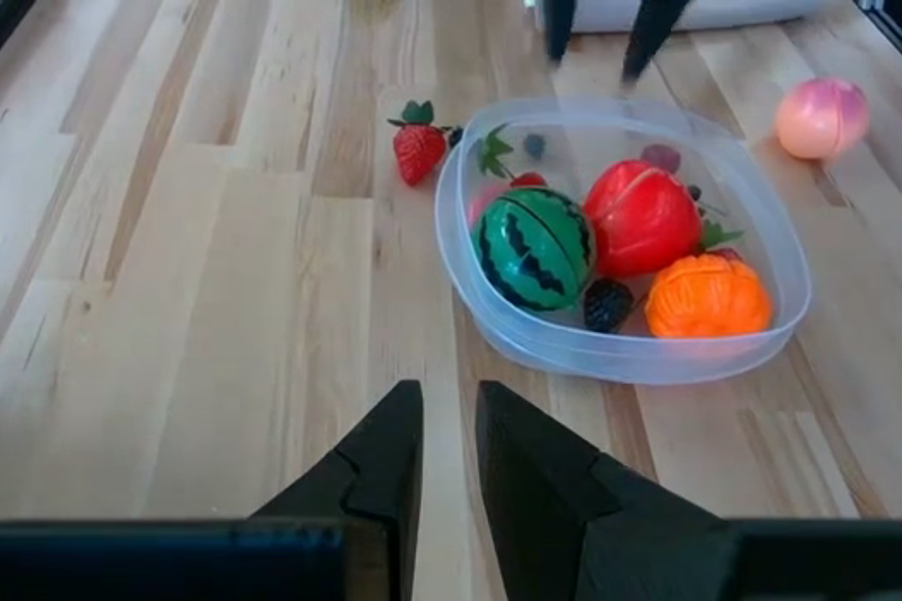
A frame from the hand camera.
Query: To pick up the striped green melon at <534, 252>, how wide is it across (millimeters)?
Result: ~50 millimeters
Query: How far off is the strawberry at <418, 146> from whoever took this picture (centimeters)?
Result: ~33.1 centimeters
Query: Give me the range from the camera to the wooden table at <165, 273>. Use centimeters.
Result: ~29.5 centimeters
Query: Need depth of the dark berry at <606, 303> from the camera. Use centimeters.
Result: ~26.6 centimeters
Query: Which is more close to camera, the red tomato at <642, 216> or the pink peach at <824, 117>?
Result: the red tomato
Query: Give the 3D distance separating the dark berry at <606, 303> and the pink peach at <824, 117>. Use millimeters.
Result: ~225 millimeters
